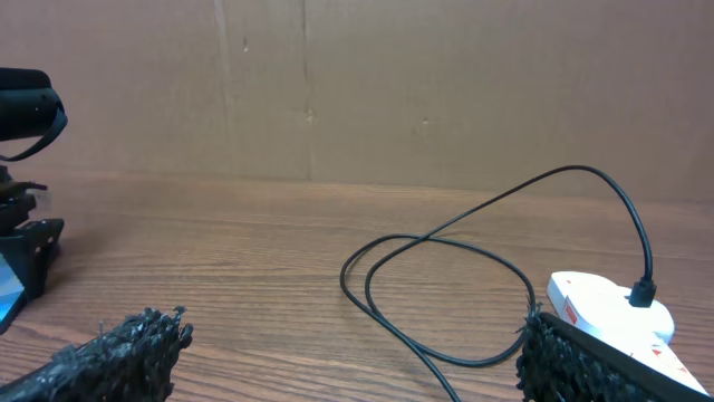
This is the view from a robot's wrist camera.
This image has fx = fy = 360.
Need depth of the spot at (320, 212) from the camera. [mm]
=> 547 mm.
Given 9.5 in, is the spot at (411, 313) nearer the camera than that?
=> No.
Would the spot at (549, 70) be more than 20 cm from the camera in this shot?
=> Yes.
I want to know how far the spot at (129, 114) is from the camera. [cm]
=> 64.4 cm.
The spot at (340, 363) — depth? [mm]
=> 306 mm.
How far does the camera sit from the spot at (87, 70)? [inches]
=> 24.4 in.
